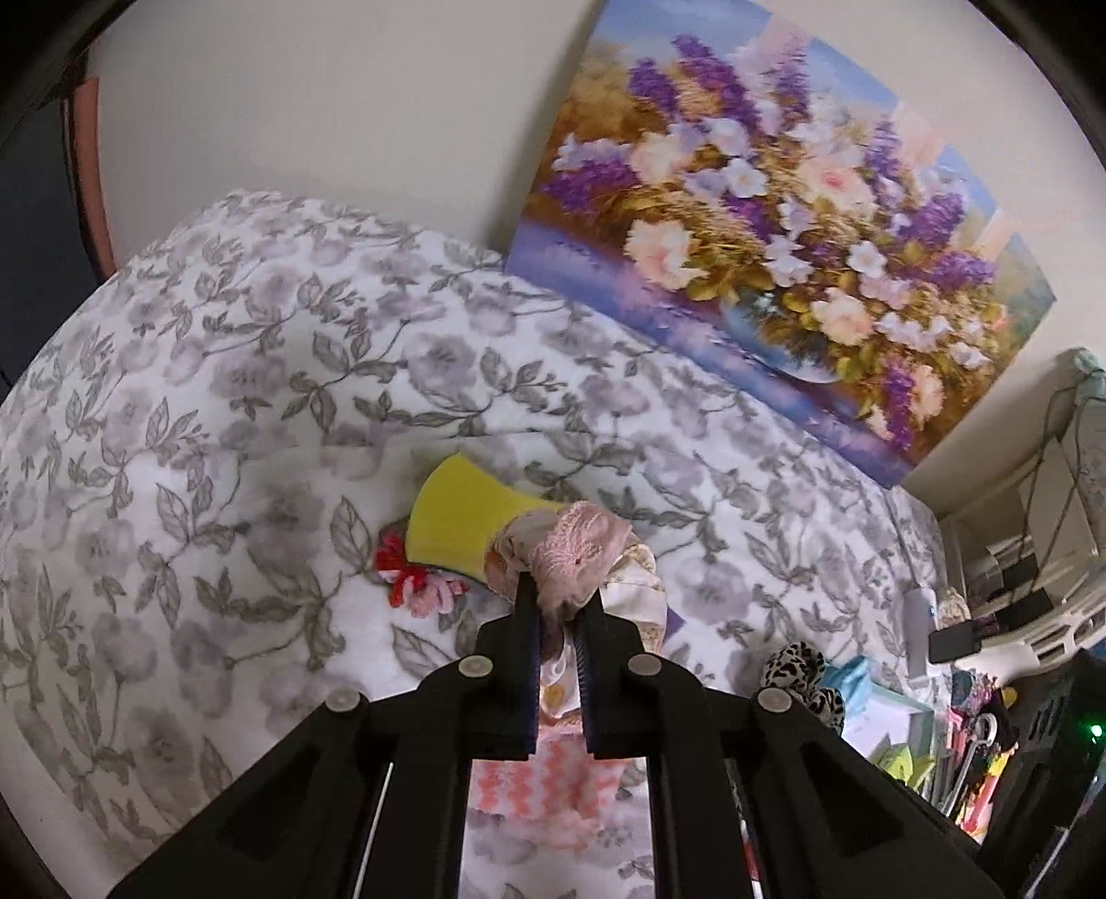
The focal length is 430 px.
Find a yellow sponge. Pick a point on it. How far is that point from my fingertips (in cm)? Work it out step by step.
Where the fingertips would meet: at (550, 586), depth ~ 13.1 cm
Yellow sponge: at (462, 503), depth ~ 23.4 cm
Forward = object depth - fingertip depth = 23.4 - 13.1 = 10.3 cm
Right of the fingertips ~ -4.9 cm
Down from the fingertips ~ -1.9 cm
Distance = sqrt(forward**2 + right**2 + down**2) = sqrt(10.3**2 + (-4.9)**2 + (-1.9)**2) = 11.6 cm
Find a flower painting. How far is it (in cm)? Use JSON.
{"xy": [735, 191], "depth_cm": 30.0}
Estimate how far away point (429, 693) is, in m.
0.070
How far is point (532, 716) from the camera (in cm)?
7.1
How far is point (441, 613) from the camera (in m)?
0.233
